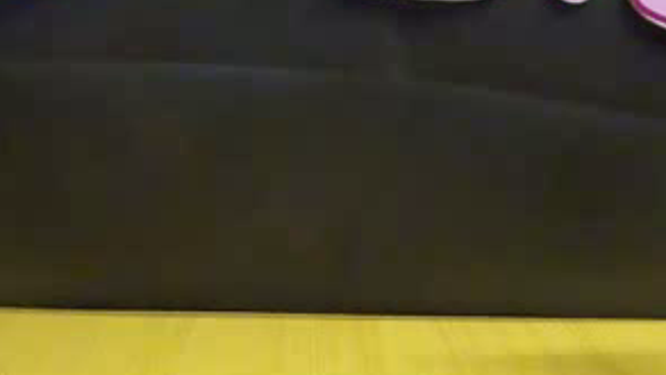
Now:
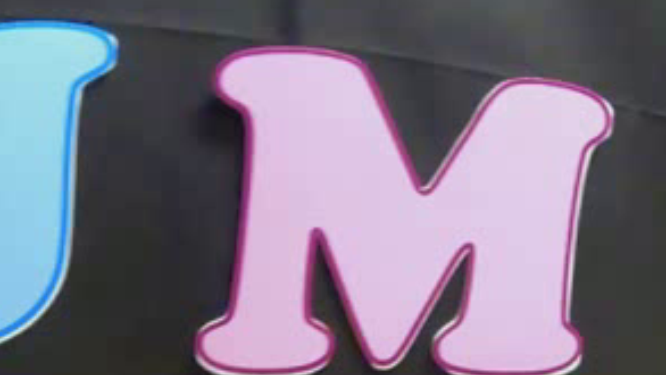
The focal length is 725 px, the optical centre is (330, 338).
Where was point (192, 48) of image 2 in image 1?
out of view
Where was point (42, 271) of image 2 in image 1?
out of view
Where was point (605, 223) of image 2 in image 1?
out of view
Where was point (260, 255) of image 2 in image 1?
out of view
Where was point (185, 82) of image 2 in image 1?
out of view
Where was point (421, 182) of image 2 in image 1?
out of view
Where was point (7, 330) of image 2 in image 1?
out of view
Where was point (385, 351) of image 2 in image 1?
out of view
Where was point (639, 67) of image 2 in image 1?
out of view
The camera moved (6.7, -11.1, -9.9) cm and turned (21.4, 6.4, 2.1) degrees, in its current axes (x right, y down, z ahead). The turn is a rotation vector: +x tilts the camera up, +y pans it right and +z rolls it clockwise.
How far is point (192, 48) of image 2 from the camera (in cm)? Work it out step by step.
In image 1: out of view, so can't triangulate
Depth by eye ≈ 55.6 cm
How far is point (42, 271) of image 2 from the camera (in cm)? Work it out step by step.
In image 1: out of view, so can't triangulate
Depth by eye ≈ 56.6 cm
